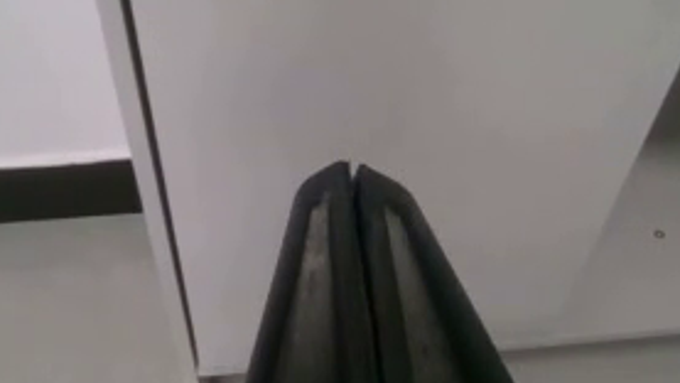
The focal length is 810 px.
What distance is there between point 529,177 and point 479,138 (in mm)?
37

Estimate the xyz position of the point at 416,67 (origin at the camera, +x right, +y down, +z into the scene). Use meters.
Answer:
(0.027, -0.045, 0.293)

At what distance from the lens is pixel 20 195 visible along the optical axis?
601 mm

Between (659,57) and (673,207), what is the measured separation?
226 mm

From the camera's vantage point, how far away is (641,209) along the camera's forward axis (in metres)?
0.505

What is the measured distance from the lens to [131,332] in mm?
576

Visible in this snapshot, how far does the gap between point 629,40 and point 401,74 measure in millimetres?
83

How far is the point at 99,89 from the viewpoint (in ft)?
1.808

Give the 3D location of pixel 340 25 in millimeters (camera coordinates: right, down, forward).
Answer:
(-1, -56, 274)

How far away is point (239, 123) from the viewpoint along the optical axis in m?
0.299

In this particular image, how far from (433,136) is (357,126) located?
0.032 meters

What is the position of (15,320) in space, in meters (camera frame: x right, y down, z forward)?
(-0.241, 0.095, 0.574)

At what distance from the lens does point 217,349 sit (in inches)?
16.37

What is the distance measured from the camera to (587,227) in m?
0.381

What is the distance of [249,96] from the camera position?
29.0cm

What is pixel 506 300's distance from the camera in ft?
1.384

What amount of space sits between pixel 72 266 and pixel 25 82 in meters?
0.148

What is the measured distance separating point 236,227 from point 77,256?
31.3 centimetres
